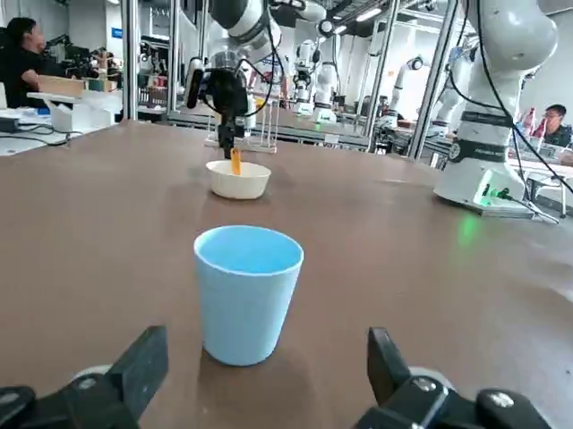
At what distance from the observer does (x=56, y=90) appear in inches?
74.91

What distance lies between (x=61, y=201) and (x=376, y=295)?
0.451 meters

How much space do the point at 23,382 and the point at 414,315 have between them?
32.4 cm

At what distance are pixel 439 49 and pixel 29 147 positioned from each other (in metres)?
1.386

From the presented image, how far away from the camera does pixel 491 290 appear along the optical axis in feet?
1.397

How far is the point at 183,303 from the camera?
0.314 m

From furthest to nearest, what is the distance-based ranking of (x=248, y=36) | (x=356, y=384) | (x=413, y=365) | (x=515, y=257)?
1. (x=248, y=36)
2. (x=515, y=257)
3. (x=413, y=365)
4. (x=356, y=384)

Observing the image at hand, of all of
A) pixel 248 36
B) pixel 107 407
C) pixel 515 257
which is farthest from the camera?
pixel 248 36

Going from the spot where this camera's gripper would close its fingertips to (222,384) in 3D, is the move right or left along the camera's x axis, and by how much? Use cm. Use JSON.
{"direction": "left", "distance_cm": 3.7}

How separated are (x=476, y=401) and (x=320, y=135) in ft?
6.541

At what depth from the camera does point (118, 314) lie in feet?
0.941

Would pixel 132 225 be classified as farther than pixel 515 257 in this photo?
No

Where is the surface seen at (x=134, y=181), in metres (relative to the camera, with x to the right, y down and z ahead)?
(-0.279, -0.069, 0.631)

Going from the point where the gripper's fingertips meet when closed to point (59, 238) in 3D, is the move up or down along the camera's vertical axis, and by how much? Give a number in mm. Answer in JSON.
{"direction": "up", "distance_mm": 29}

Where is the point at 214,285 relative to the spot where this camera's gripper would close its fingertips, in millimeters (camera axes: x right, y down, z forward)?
(-38, -9, 63)

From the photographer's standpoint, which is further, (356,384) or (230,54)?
(230,54)

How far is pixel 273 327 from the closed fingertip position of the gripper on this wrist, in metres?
0.095

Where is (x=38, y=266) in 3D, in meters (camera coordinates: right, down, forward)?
(-0.242, 0.046, 0.334)

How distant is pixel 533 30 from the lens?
2.114 ft

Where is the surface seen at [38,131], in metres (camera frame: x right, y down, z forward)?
(-0.674, -0.237, 0.928)

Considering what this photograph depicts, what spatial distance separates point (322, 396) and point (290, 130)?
1836 millimetres

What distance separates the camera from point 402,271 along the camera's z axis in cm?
44.2

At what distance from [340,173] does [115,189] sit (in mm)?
595

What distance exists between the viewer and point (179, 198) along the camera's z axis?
57.7 centimetres

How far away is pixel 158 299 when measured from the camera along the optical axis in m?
0.313

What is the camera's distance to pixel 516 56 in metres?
0.674

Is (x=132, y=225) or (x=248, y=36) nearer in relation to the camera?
(x=132, y=225)
